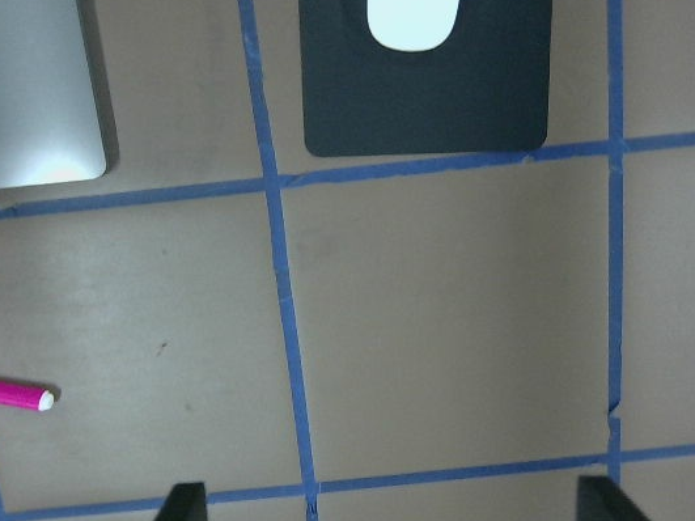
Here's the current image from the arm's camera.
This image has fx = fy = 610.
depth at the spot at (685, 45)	0.406 m
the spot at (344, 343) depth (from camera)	0.446 m
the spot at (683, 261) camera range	0.438 m
